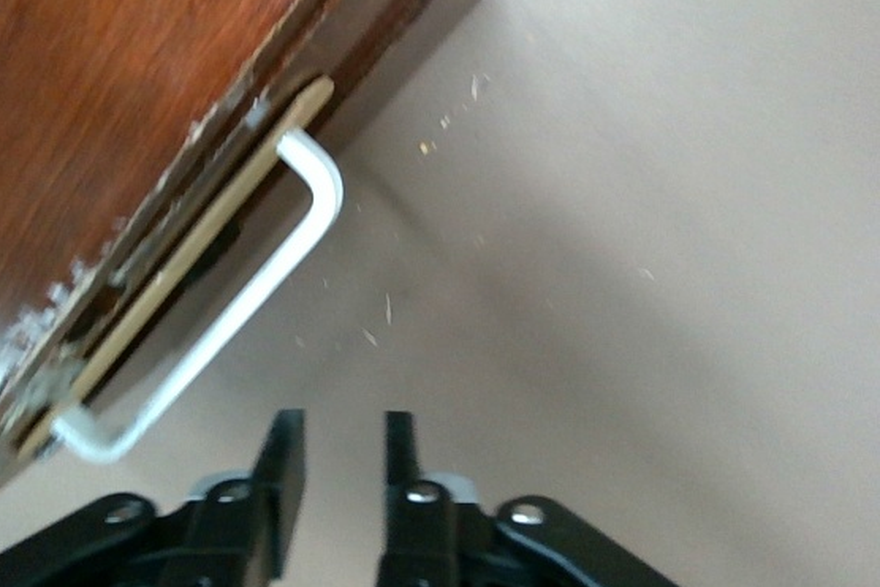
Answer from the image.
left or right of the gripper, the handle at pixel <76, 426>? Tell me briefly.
With the gripper as reference, the handle at pixel <76, 426> sits to the left.

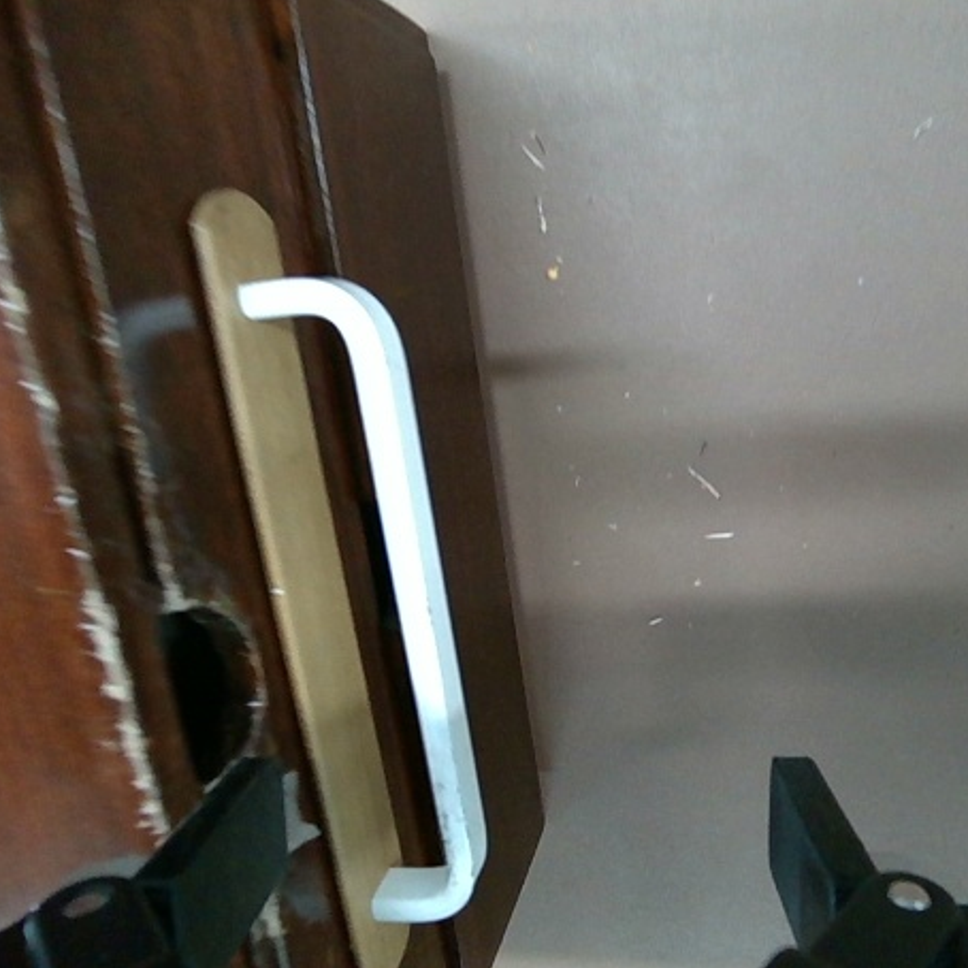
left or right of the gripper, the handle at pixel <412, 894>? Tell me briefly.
With the gripper as reference, the handle at pixel <412, 894> sits to the left.

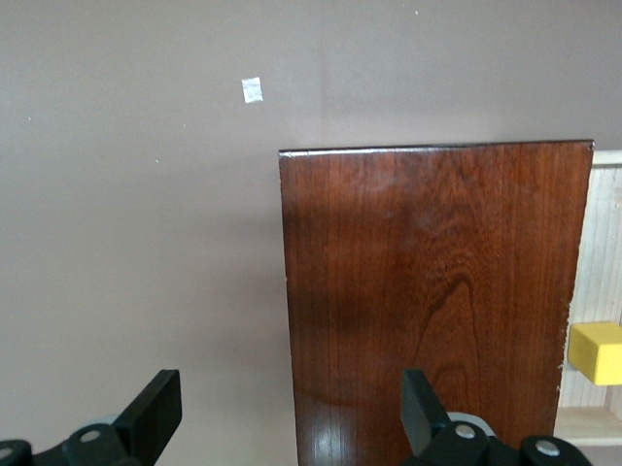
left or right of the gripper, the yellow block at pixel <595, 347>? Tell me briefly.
With the gripper as reference, the yellow block at pixel <595, 347> sits to the right.

